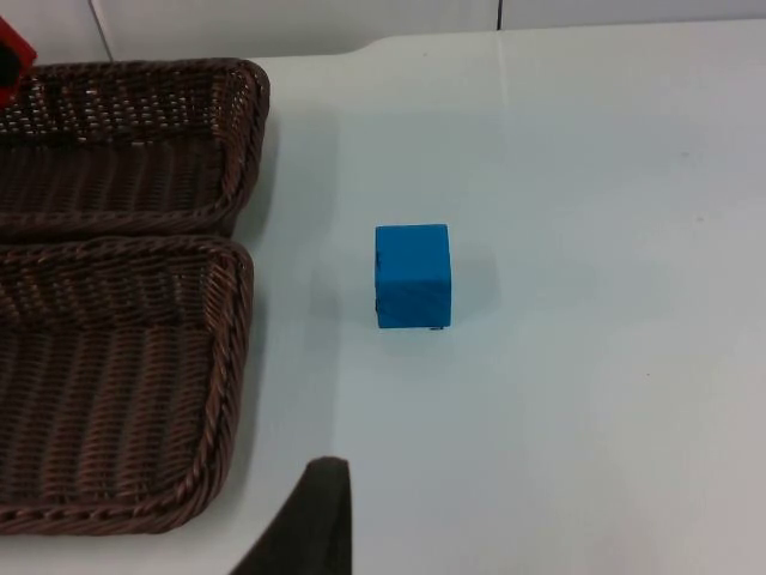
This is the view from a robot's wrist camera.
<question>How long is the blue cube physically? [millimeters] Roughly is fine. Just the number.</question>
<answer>67</answer>
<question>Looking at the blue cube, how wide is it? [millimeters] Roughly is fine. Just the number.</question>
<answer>48</answer>
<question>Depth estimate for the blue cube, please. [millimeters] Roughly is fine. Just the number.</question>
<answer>452</answer>
